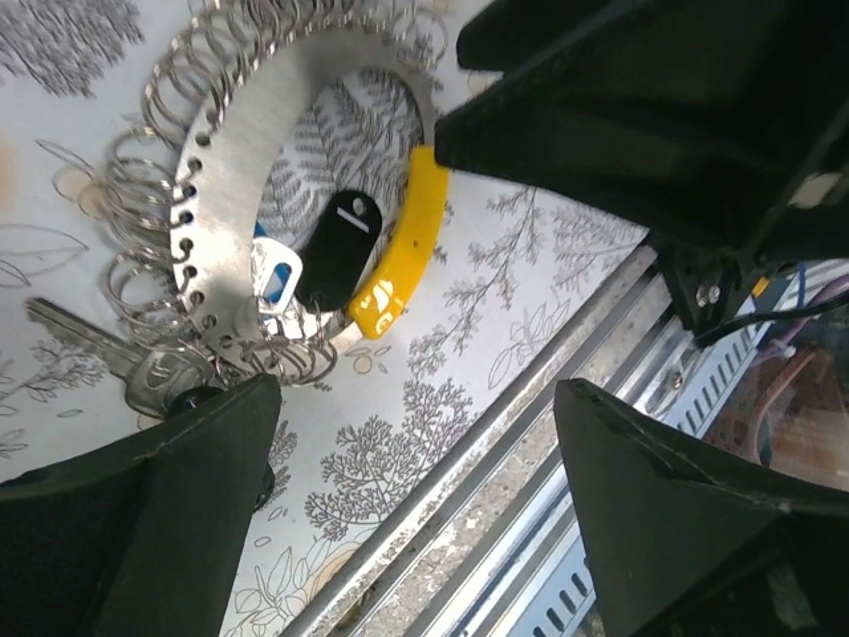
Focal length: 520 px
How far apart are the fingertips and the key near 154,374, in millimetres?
about 82 mm
